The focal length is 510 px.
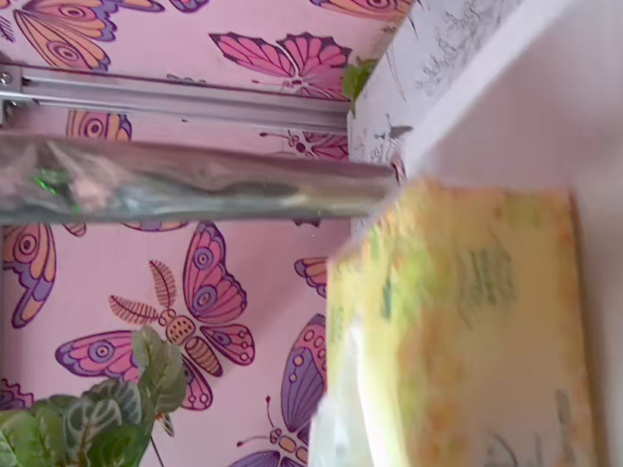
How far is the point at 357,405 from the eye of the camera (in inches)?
5.58

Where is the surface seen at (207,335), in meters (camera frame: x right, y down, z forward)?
(-0.121, 0.120, 0.685)

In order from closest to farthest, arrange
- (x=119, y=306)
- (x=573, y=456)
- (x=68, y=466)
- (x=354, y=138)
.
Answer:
1. (x=573, y=456)
2. (x=68, y=466)
3. (x=354, y=138)
4. (x=119, y=306)

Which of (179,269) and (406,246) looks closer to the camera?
(406,246)

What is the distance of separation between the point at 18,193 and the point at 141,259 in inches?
18.43

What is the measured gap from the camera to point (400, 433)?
107mm

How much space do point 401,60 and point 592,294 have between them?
0.383m

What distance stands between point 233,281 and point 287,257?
72 mm

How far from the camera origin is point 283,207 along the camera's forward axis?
249mm

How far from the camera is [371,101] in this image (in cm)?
55.8

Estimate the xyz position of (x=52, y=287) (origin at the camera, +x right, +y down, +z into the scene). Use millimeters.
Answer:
(-280, 61, 673)

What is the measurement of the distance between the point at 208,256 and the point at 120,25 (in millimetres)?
254

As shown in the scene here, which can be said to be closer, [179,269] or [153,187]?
[153,187]

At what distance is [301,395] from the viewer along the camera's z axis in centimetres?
68.8

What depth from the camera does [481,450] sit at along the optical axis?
0.097 metres

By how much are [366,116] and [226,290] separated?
0.913ft

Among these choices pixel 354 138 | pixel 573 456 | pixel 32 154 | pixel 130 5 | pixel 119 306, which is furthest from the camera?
pixel 119 306

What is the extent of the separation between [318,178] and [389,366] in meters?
0.143

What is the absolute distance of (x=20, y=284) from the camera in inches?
26.37

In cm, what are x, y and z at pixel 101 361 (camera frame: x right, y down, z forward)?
(-23.1, 14.1, 66.7)

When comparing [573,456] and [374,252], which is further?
[374,252]

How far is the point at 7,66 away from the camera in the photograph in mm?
664

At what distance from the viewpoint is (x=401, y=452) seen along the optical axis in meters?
0.106
